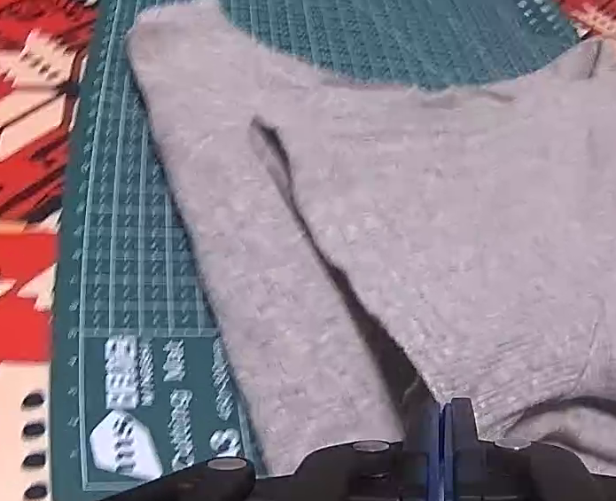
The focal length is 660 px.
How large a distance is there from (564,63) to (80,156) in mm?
257

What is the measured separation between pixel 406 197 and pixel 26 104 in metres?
0.165

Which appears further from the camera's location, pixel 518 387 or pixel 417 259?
pixel 417 259

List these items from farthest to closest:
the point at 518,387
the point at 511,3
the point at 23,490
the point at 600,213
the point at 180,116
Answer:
1. the point at 511,3
2. the point at 600,213
3. the point at 180,116
4. the point at 518,387
5. the point at 23,490

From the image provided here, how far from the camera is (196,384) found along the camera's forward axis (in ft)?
0.672

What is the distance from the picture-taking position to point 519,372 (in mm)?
197

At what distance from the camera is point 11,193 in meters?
0.233

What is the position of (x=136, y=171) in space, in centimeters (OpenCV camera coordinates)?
(-6.7, -3.0, 25.0)

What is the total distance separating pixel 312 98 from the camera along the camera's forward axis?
0.875 ft

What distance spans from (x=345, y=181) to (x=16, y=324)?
0.128m

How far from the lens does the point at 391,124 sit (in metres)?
0.271

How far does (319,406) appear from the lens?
0.194m

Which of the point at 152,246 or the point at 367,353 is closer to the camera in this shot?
the point at 367,353

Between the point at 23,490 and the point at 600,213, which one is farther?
the point at 600,213

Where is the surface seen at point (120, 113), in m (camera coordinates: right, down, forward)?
(-0.080, -0.056, 0.266)

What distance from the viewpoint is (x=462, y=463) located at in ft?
0.355

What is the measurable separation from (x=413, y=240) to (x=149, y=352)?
3.96 inches

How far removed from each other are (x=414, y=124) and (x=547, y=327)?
0.110 m

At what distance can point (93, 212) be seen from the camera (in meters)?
0.234

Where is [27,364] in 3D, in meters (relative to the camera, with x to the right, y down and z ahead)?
(-0.091, 0.035, 0.196)

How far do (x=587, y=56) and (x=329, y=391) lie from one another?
0.256m

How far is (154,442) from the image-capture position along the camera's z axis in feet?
0.625

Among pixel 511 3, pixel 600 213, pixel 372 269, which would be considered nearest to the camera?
pixel 372 269
